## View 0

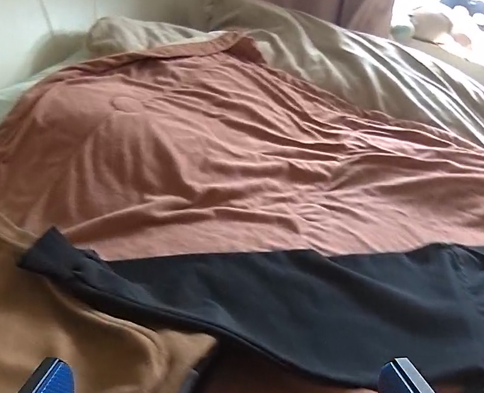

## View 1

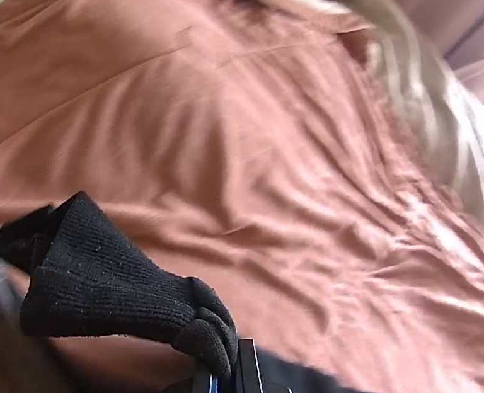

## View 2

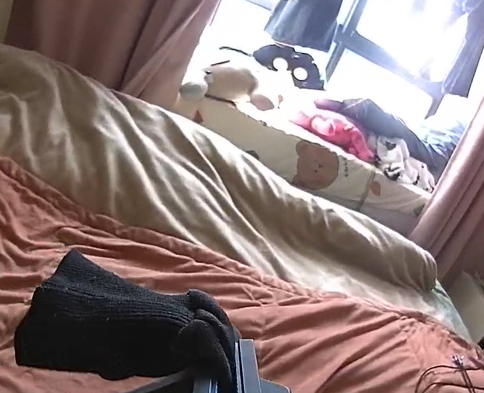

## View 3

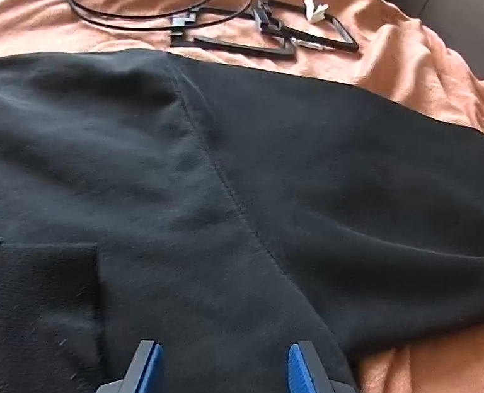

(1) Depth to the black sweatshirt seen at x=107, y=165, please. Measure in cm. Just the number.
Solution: 19
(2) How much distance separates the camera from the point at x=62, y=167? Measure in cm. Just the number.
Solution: 19
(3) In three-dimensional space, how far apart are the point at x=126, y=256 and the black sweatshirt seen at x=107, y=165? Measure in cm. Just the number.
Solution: 6
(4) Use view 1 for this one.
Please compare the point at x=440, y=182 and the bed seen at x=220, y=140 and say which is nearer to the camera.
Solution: bed seen at x=220, y=140
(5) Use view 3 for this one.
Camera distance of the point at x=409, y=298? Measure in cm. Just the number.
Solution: 18
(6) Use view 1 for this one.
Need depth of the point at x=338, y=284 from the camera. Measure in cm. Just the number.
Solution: 42
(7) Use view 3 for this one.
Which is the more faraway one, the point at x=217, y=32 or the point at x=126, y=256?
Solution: point at x=217, y=32
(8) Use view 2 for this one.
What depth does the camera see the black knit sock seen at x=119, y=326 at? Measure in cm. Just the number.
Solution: 10
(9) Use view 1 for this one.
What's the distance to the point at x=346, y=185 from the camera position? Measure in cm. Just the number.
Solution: 52
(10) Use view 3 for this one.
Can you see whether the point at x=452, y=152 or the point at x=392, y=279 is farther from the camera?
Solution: point at x=452, y=152
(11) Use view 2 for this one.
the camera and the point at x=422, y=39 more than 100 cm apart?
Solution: Yes.
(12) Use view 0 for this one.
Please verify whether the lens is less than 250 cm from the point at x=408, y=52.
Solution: Yes.
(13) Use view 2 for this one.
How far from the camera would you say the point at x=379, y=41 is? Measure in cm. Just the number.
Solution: 195
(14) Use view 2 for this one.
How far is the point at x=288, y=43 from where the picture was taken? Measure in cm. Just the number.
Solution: 162
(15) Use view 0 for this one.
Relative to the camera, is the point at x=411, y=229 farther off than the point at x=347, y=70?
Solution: No.
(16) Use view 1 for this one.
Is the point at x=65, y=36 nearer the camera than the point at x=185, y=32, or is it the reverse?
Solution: point at x=65, y=36
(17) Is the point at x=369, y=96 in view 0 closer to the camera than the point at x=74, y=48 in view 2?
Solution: Yes.
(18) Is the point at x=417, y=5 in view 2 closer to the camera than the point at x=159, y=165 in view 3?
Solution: No.
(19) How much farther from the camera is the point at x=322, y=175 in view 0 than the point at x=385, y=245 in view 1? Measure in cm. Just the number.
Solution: 13
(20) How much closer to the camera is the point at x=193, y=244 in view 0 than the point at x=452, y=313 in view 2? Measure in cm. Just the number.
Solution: 61
